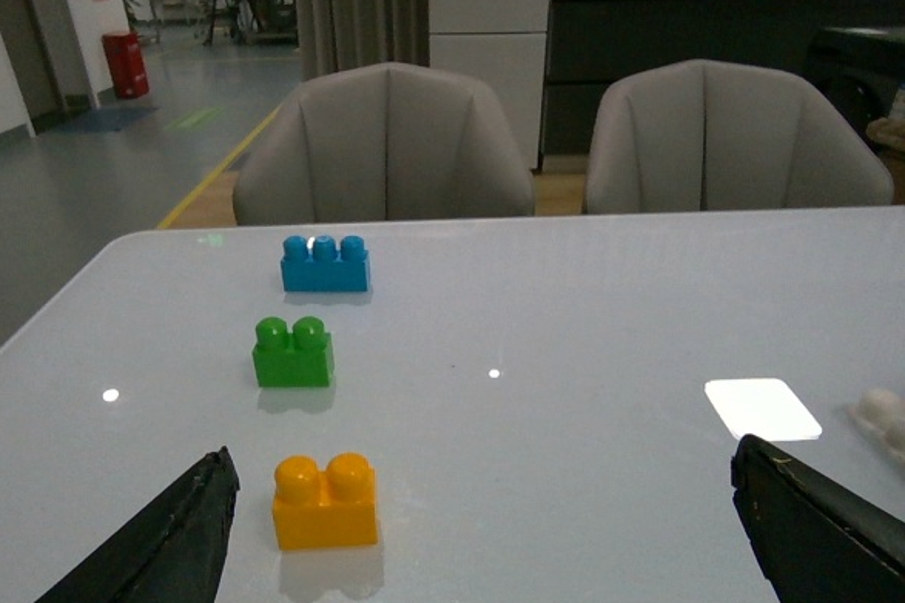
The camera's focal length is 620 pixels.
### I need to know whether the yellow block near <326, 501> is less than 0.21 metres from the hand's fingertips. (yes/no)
no

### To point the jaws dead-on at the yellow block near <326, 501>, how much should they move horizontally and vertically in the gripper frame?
0.060 metres left / 0.217 metres down

